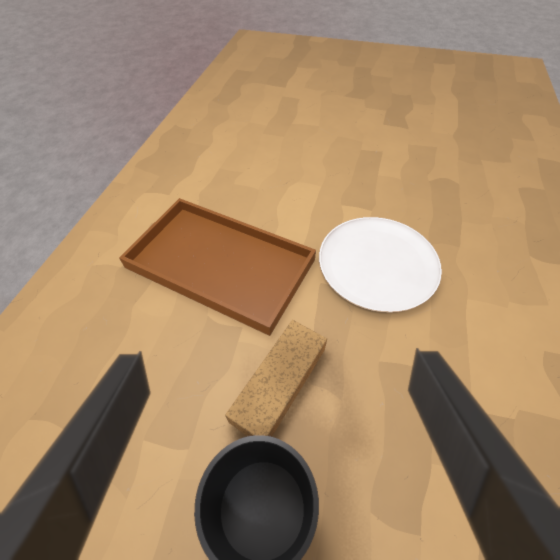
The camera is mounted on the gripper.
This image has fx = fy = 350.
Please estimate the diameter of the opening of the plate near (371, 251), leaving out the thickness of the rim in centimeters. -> 15.7
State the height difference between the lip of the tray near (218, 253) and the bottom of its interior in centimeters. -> 1.7
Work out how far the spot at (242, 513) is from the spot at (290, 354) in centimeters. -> 15.0
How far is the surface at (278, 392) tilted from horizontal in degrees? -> 0
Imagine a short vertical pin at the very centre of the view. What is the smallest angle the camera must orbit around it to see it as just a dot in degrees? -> 36
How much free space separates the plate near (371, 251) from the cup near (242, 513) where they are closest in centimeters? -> 19.5
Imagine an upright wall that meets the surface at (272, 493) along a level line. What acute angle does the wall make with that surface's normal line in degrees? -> 0
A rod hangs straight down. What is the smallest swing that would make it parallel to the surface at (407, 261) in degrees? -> 90
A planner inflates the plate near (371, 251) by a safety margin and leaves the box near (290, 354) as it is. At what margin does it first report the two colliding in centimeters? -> 6.8
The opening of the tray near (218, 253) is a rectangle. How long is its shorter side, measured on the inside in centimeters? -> 12.2
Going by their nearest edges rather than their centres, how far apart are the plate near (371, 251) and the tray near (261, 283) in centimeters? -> 0.5
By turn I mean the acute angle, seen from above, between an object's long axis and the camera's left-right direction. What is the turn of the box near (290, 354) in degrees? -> 57
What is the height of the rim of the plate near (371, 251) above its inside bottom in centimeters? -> 1.1
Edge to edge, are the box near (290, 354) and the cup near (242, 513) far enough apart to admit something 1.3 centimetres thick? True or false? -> False
